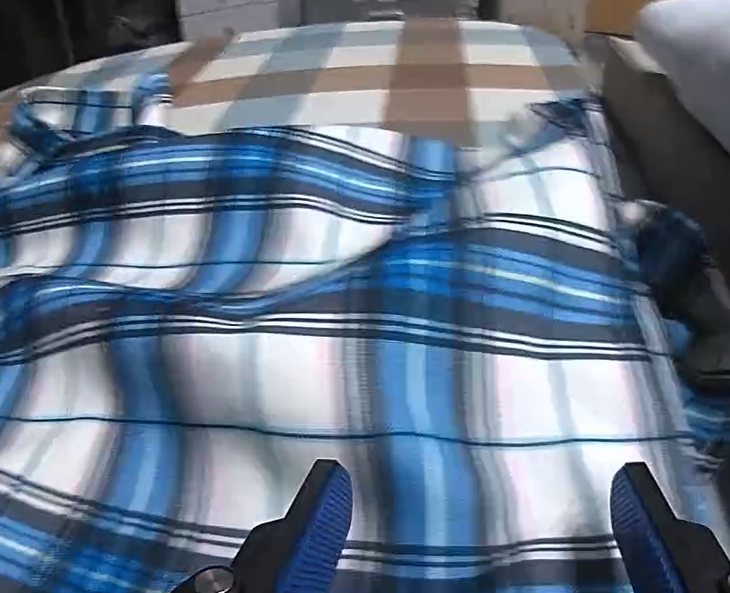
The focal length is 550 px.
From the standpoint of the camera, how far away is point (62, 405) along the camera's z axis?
14.3cm

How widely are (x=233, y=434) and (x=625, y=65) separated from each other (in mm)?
309

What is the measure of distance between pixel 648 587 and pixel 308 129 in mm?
216

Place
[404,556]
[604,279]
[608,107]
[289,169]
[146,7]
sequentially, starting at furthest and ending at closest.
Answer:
[146,7], [608,107], [289,169], [604,279], [404,556]

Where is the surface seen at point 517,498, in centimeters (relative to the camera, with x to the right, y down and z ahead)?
(3.5, 4.8, 11.9)

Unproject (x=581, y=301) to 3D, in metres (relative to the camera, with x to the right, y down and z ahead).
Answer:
(0.063, 0.001, 0.152)

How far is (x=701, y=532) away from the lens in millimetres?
72

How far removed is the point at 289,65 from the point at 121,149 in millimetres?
253

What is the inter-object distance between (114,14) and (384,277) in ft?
6.352

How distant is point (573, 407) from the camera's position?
133 millimetres

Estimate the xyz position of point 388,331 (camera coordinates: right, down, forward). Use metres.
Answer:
(0.006, 0.009, 0.143)

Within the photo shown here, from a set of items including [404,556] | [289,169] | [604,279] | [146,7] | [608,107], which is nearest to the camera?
[404,556]

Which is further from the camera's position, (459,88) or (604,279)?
(459,88)

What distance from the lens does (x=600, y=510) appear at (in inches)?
4.58

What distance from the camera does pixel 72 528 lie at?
0.390 feet

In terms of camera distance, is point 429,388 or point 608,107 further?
point 608,107

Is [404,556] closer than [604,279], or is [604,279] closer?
[404,556]

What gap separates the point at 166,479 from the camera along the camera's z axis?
0.127m

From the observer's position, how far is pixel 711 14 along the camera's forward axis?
186mm

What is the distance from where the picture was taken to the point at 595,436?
0.129 m

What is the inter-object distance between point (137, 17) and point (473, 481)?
190.9cm

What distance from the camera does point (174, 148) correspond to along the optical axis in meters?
0.218

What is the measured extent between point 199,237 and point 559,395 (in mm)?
146
